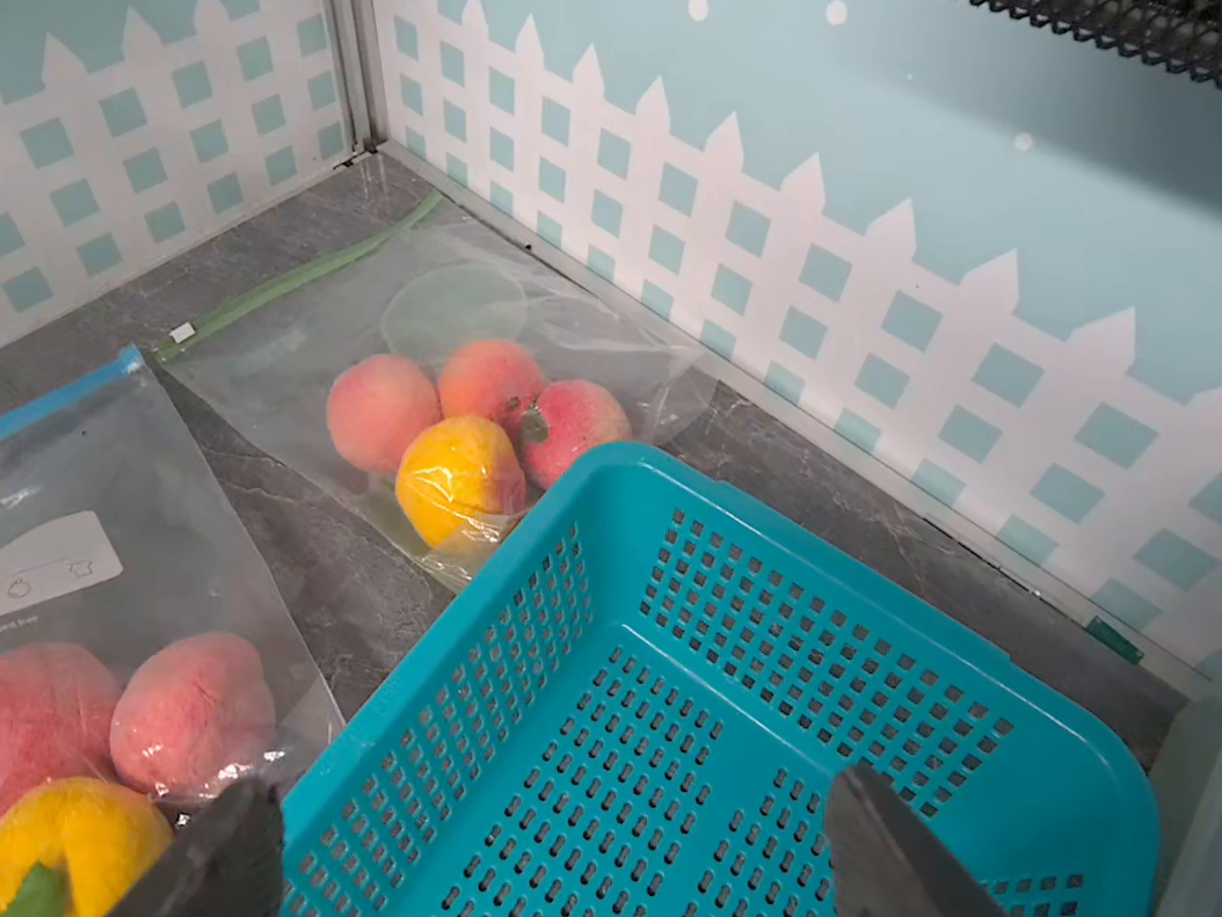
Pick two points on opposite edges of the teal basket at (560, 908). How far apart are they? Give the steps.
True span ~ 32.4 cm
Opposite edges: (303, 781), (1144, 781)
Apparent span = 1144 - 303 = 841 px
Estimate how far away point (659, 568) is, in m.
0.419
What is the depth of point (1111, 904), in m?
0.279
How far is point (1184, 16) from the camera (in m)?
0.199
